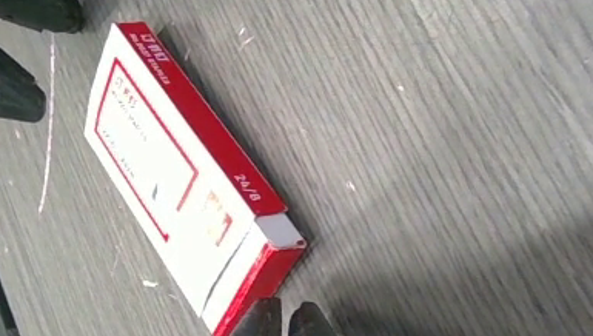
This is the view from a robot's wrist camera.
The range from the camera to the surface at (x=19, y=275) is 273 mm.
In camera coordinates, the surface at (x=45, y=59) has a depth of 229 mm.
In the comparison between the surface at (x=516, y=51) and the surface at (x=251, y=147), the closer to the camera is the surface at (x=516, y=51).
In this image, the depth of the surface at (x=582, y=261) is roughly 106 mm.
